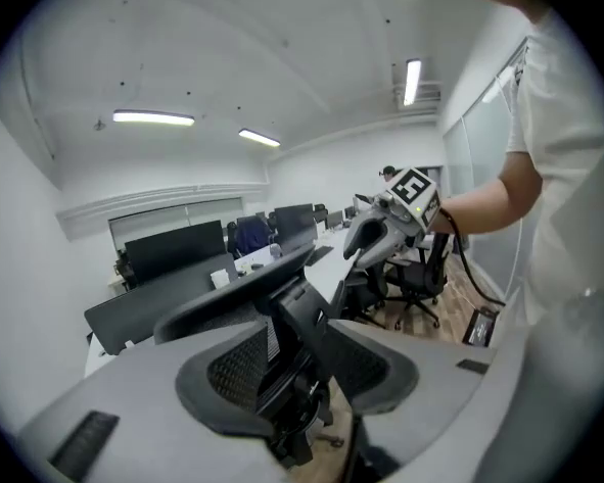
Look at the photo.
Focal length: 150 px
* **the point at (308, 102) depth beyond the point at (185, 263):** 6.7ft.
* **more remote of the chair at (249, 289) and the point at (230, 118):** The point at (230, 118).
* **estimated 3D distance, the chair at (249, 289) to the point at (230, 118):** 13.6ft.
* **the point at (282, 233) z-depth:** 3.7ft.
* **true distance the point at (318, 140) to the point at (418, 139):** 8.6ft.
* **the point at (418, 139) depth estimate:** 9.8ft.
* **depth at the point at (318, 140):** 12.4ft.
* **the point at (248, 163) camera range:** 14.4ft.
